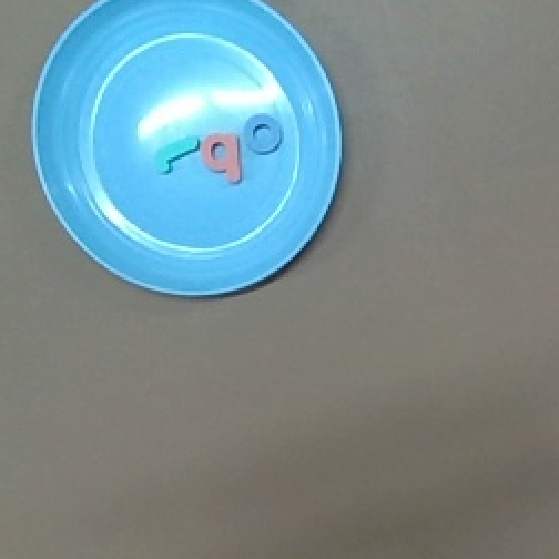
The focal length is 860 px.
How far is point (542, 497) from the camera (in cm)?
64.9
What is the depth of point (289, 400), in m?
0.621
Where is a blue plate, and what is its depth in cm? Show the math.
Position in the image: (185, 103)
Edge pixels: (34, 136), (340, 136)
Size in pixels = 340 − 34 = 306 px
Actual size ≈ 19.8 cm
Distance from the camera = focal length × actual size / size in pixels = 860 × 19.8 / 306 = 55.6 cm
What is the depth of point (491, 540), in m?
0.654
